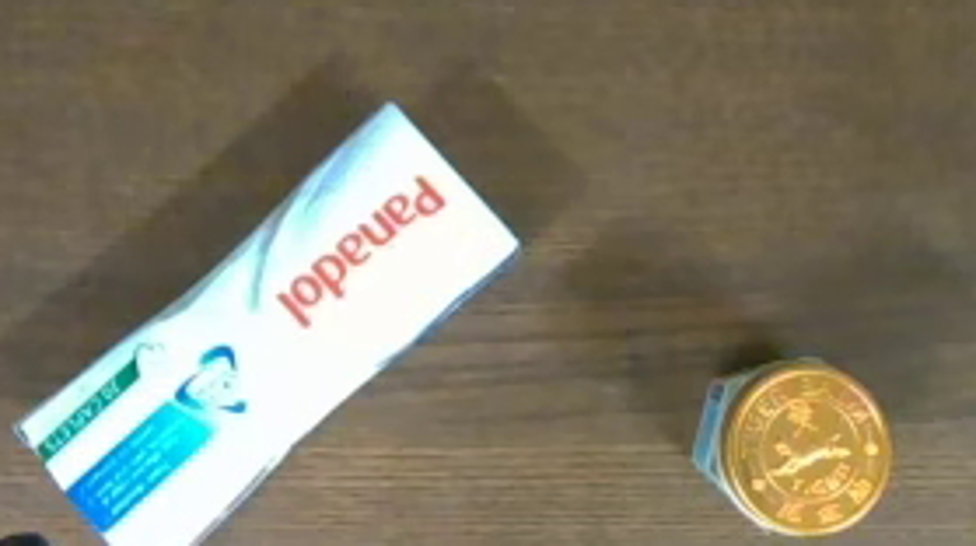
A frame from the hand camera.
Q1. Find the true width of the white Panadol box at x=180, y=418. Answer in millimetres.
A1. The white Panadol box at x=180, y=418: about 44 mm.

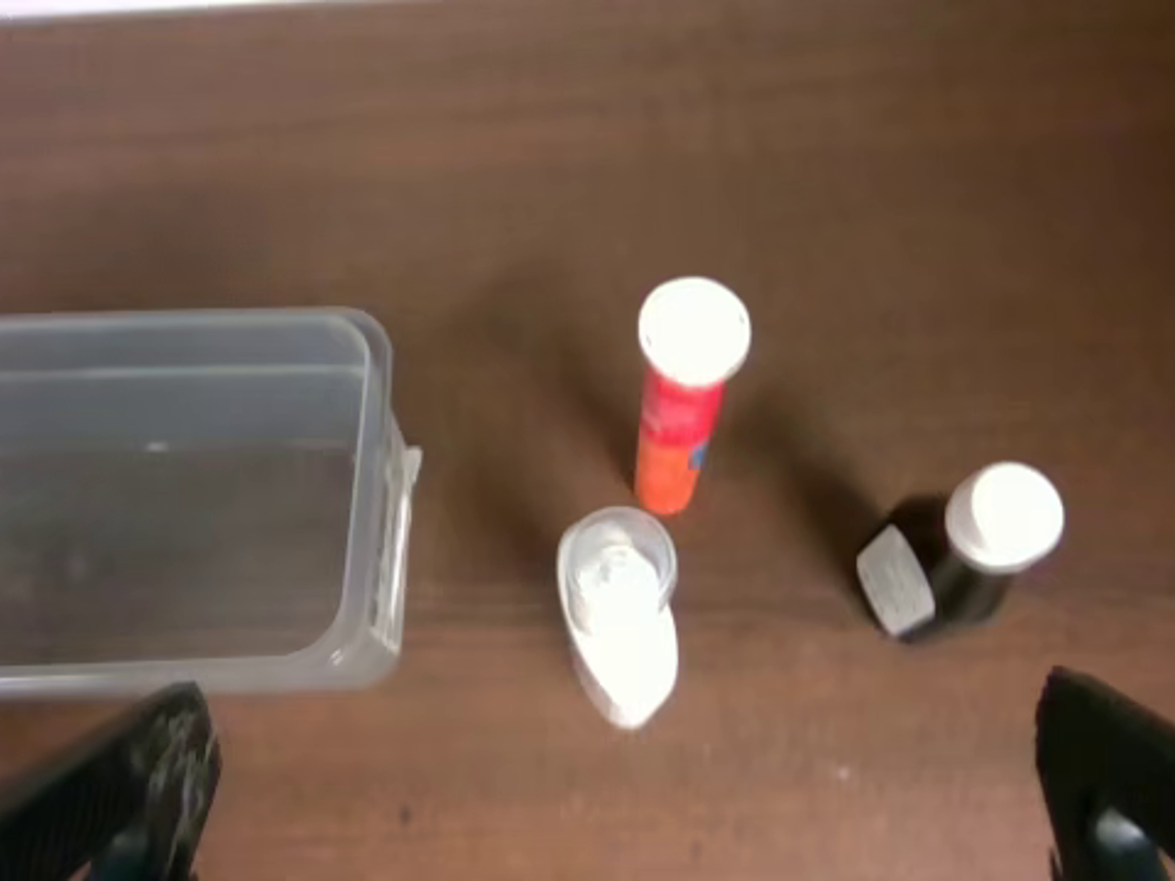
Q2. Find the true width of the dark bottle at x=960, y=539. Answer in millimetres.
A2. The dark bottle at x=960, y=539: about 47 mm.

